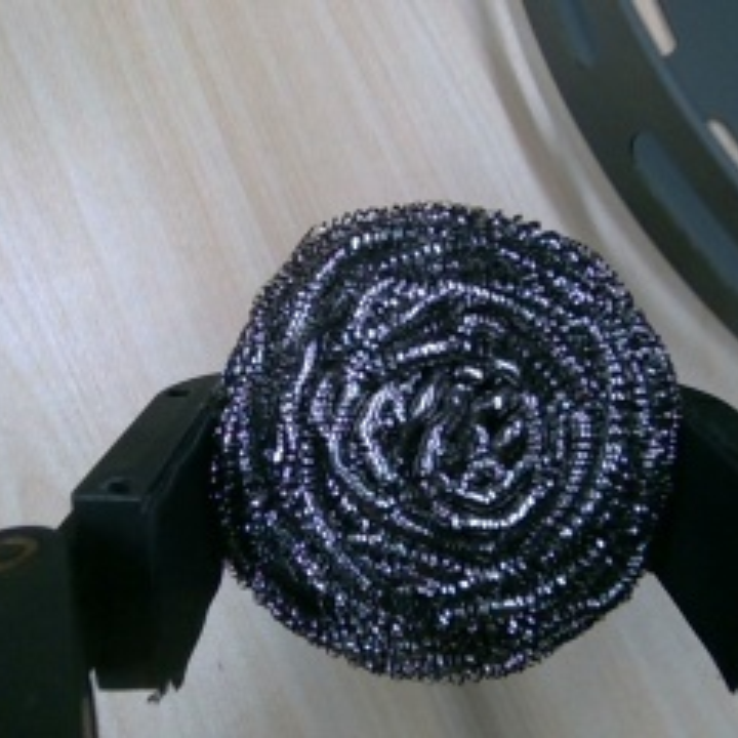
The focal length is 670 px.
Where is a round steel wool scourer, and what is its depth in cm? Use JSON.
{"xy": [450, 425], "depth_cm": 6.5}
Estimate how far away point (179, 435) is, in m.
0.075
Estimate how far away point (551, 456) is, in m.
0.066
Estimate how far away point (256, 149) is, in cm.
17.3
